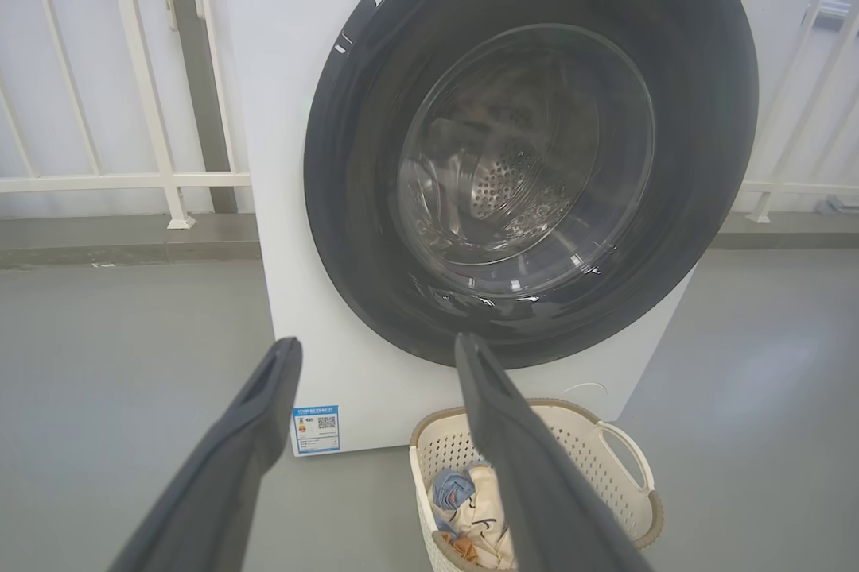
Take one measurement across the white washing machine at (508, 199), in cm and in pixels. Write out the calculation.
Actual size ≈ 51.7 cm
Edge pixels: (259, 229), (742, 172)
Apparent size = √((742 - 259)² + (229 - 172)²) = 486 px
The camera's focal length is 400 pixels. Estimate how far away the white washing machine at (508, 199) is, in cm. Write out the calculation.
Distance = focal length × actual size / apparent size = 400 × 51.7 / 486 = 42.6 cm
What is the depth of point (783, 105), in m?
1.184
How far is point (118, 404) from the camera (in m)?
0.703
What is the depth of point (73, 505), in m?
0.545
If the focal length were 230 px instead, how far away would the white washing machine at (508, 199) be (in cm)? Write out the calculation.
Distance = focal length × actual size / apparent size = 230 × 51.7 / 486 = 24.5 cm
